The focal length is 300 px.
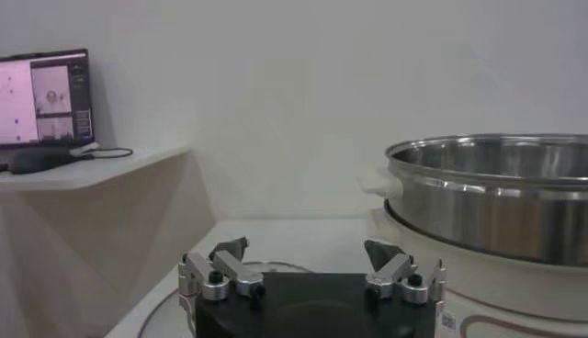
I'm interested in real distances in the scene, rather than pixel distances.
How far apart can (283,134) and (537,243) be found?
1.882ft

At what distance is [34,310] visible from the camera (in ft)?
3.295

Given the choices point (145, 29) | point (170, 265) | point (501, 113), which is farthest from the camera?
point (170, 265)

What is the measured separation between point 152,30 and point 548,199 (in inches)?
33.11

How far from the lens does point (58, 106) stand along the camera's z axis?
0.787 meters

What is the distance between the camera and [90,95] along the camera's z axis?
2.547 ft

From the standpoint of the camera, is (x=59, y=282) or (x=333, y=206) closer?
(x=333, y=206)

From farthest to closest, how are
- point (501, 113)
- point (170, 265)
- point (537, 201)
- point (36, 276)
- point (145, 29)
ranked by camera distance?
point (36, 276) → point (170, 265) → point (145, 29) → point (501, 113) → point (537, 201)

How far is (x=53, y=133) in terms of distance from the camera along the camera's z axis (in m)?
0.796

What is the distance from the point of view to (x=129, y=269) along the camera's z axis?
910 millimetres

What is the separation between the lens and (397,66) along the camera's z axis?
2.190ft

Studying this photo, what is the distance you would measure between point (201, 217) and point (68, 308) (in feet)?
1.978

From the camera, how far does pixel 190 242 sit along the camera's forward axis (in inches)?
33.70

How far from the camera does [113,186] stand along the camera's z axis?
0.850 m

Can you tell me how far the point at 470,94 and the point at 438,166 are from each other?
27.0 centimetres

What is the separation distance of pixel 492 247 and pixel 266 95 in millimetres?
586

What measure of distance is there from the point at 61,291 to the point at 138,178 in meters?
0.513

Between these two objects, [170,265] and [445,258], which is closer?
[445,258]

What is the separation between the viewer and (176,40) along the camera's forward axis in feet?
2.439

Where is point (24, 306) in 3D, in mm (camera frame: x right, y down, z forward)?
(-904, 453, 1000)

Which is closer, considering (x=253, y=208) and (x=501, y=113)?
(x=501, y=113)

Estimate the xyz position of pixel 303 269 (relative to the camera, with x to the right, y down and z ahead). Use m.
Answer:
(0.015, 0.183, 0.557)

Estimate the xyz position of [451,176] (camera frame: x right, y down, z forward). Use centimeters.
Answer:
(14.3, 0.6, 27.6)
